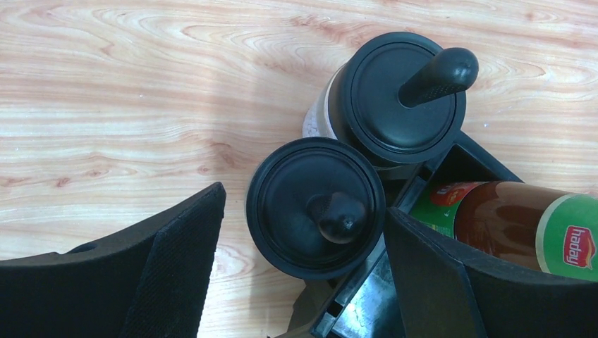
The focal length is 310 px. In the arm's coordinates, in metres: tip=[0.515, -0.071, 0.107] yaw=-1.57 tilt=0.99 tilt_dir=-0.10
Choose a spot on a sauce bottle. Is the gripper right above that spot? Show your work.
Sauce bottle: pixel (530, 224)
Spot straight below the gripper: (302, 209)
Error right in the image ≈ 0.093 m
Error up in the image ≈ -0.004 m
Image right, in the arm's axes = (cos(yaw), sin(yaw)) = (cos(-1.57), sin(-1.57)) = (0.001, -1.000)
Image up, in the arm's axes = (-sin(yaw), cos(yaw)) = (1.000, 0.001)
Move = error right × image right + error up × image up = 0.093 × (0.001, -1.000) + (-0.004) × (1.000, 0.001) = (-0.004, -0.093) m
New position = tip + move = (0.515, -0.071) + (-0.004, -0.093) = (0.511, -0.164) m
Length of the move = √((-0.004)² + (-0.093)²) = 0.093 m
Lined up (within 0.02 m)? 0.093 ≥ 0.02, so no
